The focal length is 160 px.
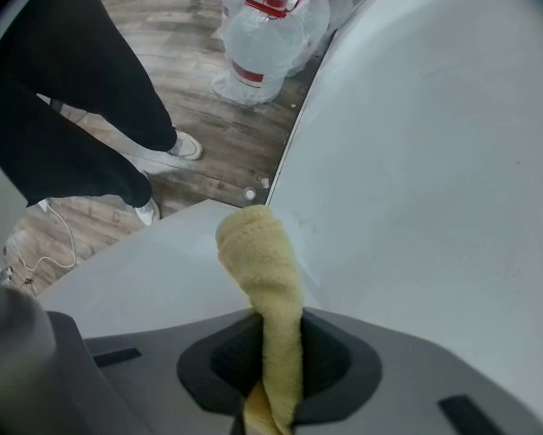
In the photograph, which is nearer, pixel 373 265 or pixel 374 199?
pixel 373 265

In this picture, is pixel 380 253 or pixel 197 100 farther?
pixel 197 100

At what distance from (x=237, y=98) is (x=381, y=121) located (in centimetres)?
74.5

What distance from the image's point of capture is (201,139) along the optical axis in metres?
0.717

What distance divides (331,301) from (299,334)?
0.400 feet

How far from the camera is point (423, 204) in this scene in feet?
0.361

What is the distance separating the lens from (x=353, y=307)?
151mm

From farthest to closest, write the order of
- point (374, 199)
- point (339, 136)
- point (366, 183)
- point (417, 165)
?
point (339, 136), point (366, 183), point (374, 199), point (417, 165)

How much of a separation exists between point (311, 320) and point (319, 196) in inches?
10.57

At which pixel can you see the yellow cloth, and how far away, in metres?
[262,271], 0.094 metres

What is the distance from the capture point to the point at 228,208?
0.686 meters

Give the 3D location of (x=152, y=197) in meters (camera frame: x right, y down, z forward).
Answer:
(-0.623, -0.117, 0.719)

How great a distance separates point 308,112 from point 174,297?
74.7 cm

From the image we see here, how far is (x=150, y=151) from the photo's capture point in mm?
679

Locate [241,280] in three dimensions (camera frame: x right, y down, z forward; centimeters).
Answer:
(-2.0, 4.1, 9.7)

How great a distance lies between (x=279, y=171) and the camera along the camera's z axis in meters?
0.739

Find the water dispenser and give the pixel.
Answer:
(447, 157)

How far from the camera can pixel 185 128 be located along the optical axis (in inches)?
27.28

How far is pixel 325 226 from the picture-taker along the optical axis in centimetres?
26.2
